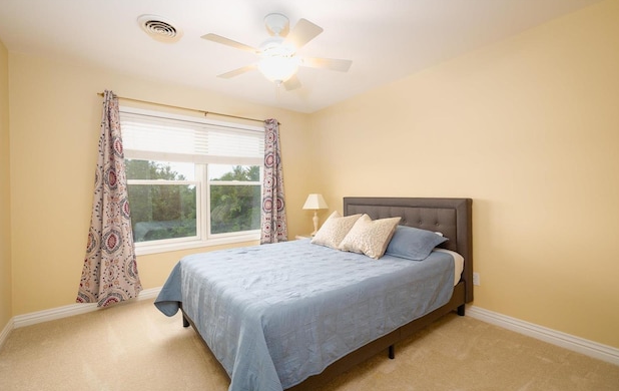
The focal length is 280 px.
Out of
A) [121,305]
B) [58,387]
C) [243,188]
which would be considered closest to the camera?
[58,387]

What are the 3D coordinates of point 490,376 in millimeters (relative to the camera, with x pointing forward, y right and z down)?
(1785, 1168, 1167)

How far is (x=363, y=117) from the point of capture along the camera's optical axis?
368 centimetres

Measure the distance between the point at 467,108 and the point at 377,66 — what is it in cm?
98

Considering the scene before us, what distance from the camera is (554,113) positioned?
2.14m

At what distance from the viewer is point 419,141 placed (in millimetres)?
3041

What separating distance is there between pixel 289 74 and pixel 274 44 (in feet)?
0.69

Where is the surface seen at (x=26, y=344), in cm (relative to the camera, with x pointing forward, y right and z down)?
(227, -227, 120)

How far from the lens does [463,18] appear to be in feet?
6.86

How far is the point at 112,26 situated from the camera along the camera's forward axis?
2.17m

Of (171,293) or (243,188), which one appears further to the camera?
(243,188)

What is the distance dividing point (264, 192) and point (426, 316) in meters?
2.56

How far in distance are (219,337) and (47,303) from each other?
2.25 metres

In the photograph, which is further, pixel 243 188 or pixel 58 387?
pixel 243 188

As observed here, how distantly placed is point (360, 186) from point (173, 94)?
2565 mm

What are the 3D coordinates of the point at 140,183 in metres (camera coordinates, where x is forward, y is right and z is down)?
(3.22, -1.93, -0.13)

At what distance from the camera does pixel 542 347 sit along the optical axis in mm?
2106

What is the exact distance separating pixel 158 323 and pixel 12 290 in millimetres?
1328

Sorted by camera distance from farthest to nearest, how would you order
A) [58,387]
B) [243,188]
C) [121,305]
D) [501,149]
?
[243,188]
[121,305]
[501,149]
[58,387]

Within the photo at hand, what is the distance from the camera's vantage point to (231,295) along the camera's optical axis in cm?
164

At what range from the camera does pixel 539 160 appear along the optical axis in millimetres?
2214

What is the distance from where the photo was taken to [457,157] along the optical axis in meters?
2.73
